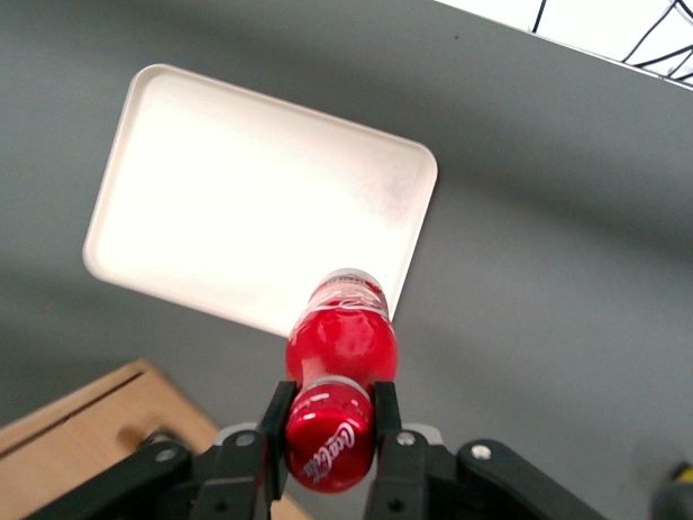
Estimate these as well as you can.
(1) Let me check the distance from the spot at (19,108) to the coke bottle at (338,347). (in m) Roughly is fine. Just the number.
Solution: 0.58
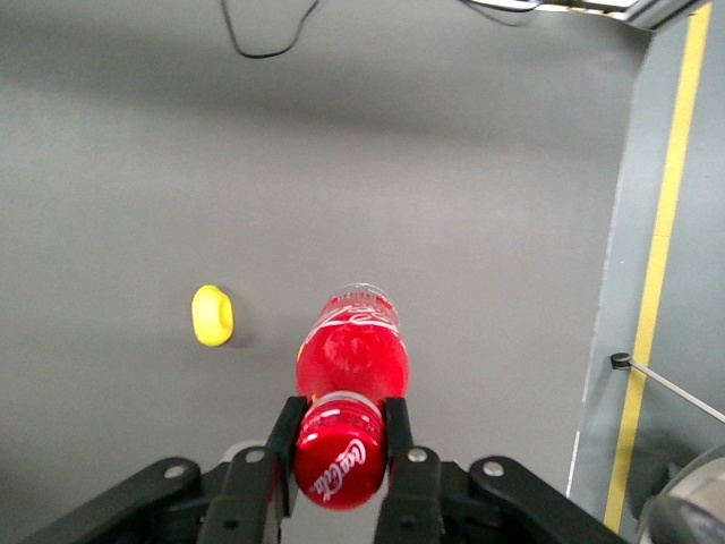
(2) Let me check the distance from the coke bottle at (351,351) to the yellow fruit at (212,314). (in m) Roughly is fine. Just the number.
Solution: 0.46
